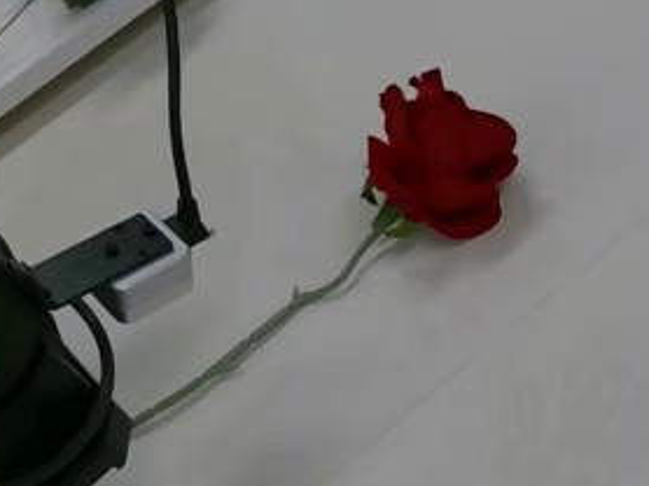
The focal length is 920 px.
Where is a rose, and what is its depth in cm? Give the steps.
Location: (444, 162)
Opposite edges: (385, 116), (500, 204)
Size in the image = sqrt((500 - 385)^2 + (204 - 116)^2) = 145 px
Actual size: about 7.9 cm
Depth = focal length * actual size / size in the image = 920 * 7.9 / 145 = 50.1 cm
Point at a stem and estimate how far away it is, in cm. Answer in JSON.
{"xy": [297, 302], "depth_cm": 52.8}
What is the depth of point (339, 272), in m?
0.529
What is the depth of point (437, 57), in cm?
59.9
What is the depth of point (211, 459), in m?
0.492
